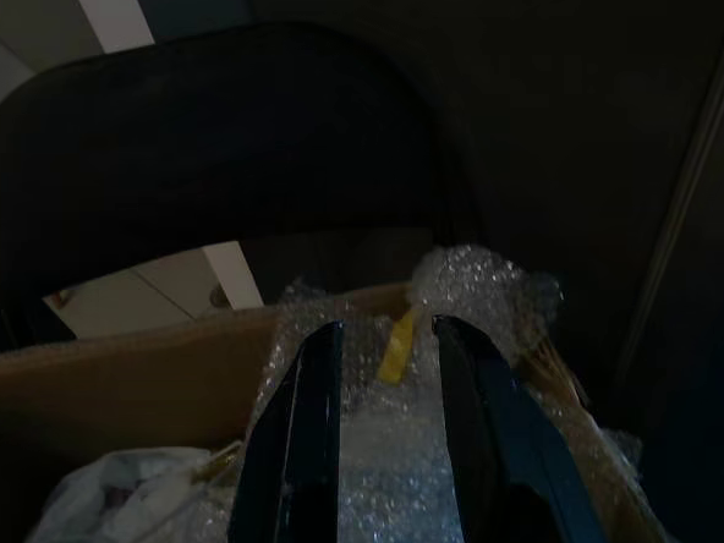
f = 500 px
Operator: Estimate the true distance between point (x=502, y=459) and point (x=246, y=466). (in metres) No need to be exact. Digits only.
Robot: 0.04
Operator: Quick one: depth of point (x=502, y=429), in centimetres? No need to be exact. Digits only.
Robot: 7
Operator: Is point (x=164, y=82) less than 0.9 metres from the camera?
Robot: yes
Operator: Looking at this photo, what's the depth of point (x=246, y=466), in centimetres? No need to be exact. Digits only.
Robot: 7
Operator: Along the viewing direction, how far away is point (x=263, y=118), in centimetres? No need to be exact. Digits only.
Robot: 41
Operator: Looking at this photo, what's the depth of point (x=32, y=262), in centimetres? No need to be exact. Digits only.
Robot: 44
